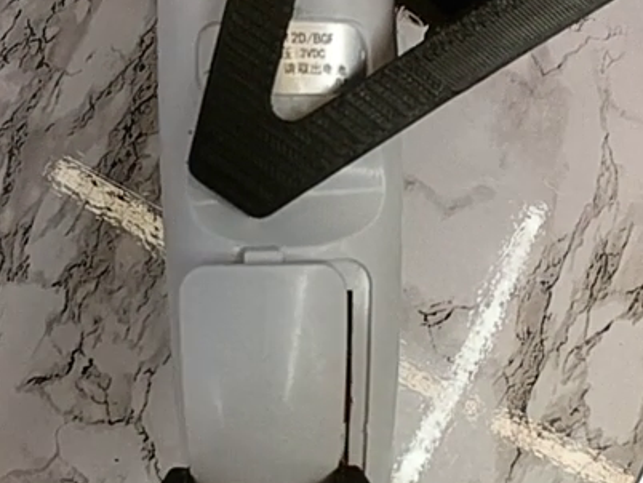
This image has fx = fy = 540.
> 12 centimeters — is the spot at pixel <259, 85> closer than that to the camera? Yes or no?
yes
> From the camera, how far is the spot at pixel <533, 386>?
20.2 centimeters
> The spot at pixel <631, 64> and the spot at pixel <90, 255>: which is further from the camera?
the spot at pixel <631, 64>
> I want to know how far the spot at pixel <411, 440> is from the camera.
19.5 centimeters
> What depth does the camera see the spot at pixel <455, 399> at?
19.8 centimeters
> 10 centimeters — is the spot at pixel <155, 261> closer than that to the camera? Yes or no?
no
